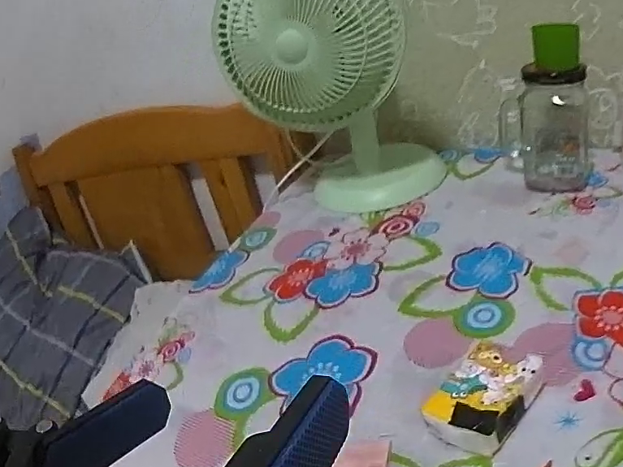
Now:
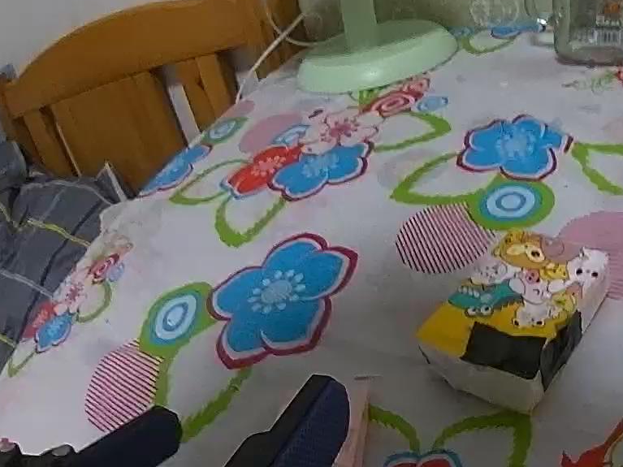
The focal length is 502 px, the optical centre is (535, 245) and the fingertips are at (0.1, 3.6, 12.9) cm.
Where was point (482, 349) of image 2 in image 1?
[461, 418]
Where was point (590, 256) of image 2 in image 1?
[531, 359]
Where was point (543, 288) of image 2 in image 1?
[500, 380]
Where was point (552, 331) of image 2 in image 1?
[504, 407]
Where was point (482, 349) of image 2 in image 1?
[460, 418]
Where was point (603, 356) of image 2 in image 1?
[538, 422]
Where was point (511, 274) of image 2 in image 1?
[480, 372]
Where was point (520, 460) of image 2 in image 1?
out of view
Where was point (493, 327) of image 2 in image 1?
[467, 404]
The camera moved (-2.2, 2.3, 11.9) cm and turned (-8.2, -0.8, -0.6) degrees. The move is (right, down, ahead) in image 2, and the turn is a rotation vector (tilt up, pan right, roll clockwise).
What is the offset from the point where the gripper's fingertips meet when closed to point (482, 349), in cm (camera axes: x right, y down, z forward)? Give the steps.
In image 1: (461, 418)
Lens distortion: too large to triangulate
Depth by eye ~ 17.8 cm
Right of the camera = (x - centre x) * depth / focal length = (482 - 535) * 17.8 / 502 = -1.9 cm
Down from the camera = (y - centre y) * depth / focal length = (349 - 245) * 17.8 / 502 = 3.7 cm
From the fingertips = (right, down, depth) - fingertips = (-1.9, 3.7, 17.8) - (0.1, 3.6, 12.9) = (-2.0, 0.1, 4.9) cm
Would the fingertips close on that exact spot? no
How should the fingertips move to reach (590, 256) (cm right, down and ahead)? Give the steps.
In image 1: (531, 359)
Lens distortion: small
Without the rotation = (531, 359) rotated by (8.2, 0.8, 0.6) degrees = (537, 285)
Disparity in x = 537 - 590 = -53 px
Pixels from centre = 537 - 535 = 2 px
Depth = (focal length * move right - pixels from centre * move ahead) / disparity = (502 * (-2.2) - 2 * 11.9) / (-53) = (-1104.4 - 23.8) / (-53) = -1128.2 / (-53) = 21.3 cm
Right of the camera = (x - centre x) * depth / focal length = (590 - 535) * 21.3 / 502 = 2.3 cm
Down from the camera = (y - centre y) * depth / focal length = (256 - 245) * 21.3 / 502 = 0.5 cm
From the fingertips = (right, down, depth) - fingertips = (2.3, 0.5, 21.3) - (0.1, 3.6, 12.9) = (2.2, -3.1, 8.4) cm
Would the fingertips close on that exact spot? no
